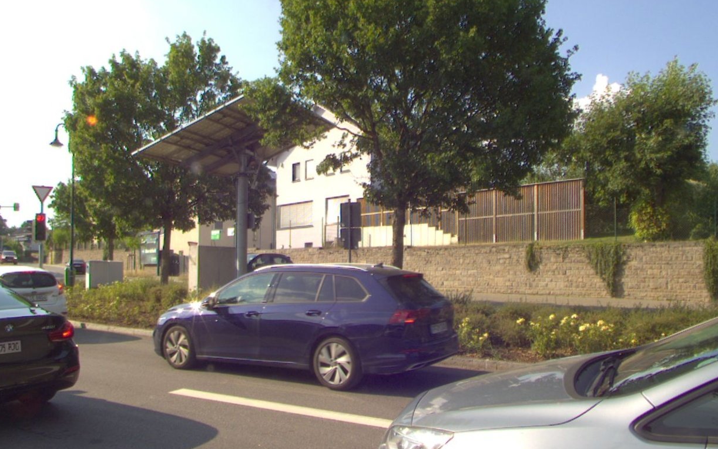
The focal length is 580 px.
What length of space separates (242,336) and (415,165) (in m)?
5.20

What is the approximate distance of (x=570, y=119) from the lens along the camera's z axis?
32.9 feet

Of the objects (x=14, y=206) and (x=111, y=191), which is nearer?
(x=111, y=191)

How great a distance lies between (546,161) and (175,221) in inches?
501

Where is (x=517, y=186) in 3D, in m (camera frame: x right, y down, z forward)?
(3.39, -0.77, 12.72)

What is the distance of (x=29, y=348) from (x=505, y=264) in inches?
853

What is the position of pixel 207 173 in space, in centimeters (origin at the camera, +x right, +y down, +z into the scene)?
(-442, -140, 1659)

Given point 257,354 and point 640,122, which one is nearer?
point 257,354

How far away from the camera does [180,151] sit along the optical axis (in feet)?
48.6

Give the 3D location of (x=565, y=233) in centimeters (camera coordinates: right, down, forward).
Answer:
(881, 38, 2530)

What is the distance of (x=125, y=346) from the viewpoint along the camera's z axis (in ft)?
33.6

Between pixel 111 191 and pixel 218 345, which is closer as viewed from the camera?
pixel 218 345

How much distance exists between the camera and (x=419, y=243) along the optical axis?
31.3m

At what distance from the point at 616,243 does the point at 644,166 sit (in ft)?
11.0

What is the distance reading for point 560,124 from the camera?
30.9 ft

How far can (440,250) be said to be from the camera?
89.2 feet

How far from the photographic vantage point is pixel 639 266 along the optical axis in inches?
825

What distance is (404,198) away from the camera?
1113 cm

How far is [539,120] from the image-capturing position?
970 cm

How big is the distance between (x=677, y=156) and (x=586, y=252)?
443cm

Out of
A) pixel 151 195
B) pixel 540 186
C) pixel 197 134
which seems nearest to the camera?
pixel 197 134

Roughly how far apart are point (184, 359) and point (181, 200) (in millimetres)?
9961

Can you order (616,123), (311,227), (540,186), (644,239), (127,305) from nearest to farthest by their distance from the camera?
1. (127,305)
2. (616,123)
3. (644,239)
4. (540,186)
5. (311,227)
